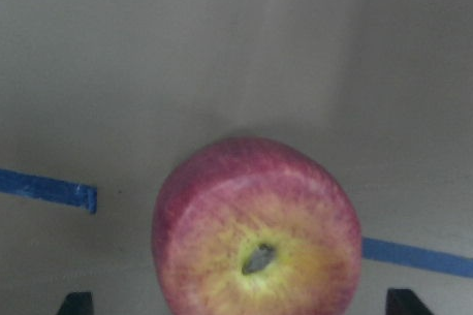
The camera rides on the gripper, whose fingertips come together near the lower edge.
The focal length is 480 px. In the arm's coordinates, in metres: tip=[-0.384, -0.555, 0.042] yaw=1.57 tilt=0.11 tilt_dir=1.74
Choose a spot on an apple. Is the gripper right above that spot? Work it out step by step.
Apple: pixel (256, 234)
Spot straight below the gripper: (236, 300)
Offset right in the image ≈ 0.005 m
Offset up in the image ≈ 0.026 m
Image right, in the arm's axes = (cos(yaw), sin(yaw)) = (cos(1.57), sin(1.57)) = (0.001, 1.000)
Image up, in the arm's axes = (-sin(yaw), cos(yaw)) = (-1.000, 0.001)
Move = offset right · image right + offset up · image up = 0.005 · (0.001, 1.000) + 0.026 · (-1.000, 0.001) = (-0.026, 0.005) m
New position = tip + move = (-0.384, -0.555) + (-0.026, 0.005) = (-0.410, -0.550) m
Distance to move = √((-0.026)² + 0.005²) = 0.026 m
Lined up (within 0.02 m)? 0.026 ≥ 0.02, so no
